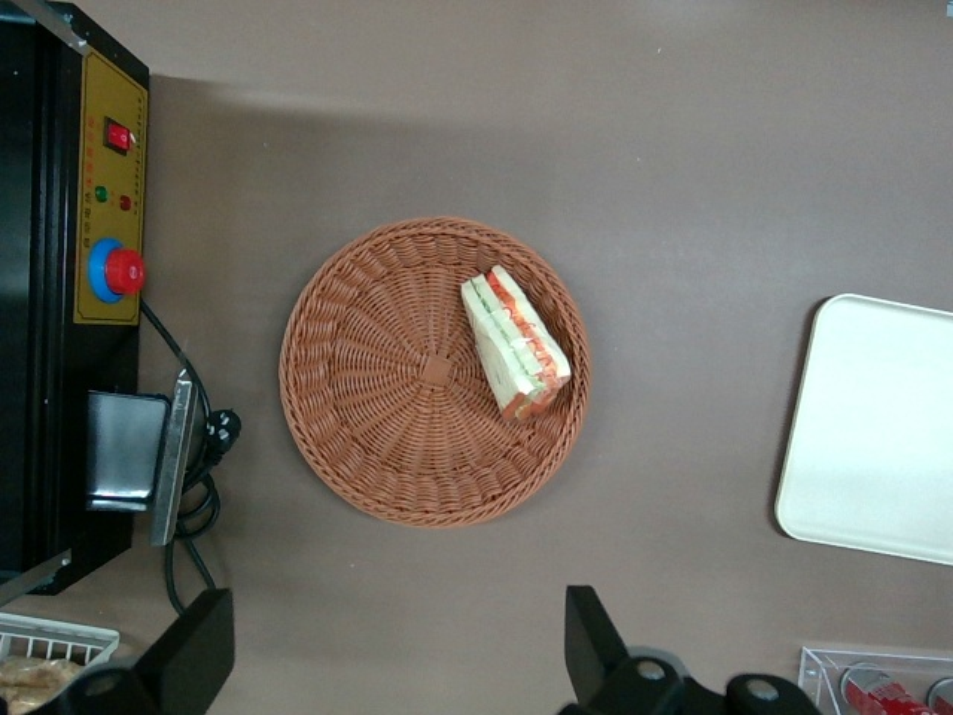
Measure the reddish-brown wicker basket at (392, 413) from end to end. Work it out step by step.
Physical size ≈ 28.8 cm
Opposite edges: (280, 372), (588, 372)
Size in the image = 588 - 280 = 308 px
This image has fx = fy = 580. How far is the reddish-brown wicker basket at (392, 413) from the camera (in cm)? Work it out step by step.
Distance from the camera = focal length * physical size / size in the image = 580 * 28.8 / 308 = 54.2 cm
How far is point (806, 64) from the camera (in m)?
0.590
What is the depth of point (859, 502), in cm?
61.2
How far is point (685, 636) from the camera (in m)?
0.617
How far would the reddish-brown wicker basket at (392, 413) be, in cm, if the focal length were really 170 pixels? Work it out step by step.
Distance from the camera = focal length * physical size / size in the image = 170 * 28.8 / 308 = 15.9 cm
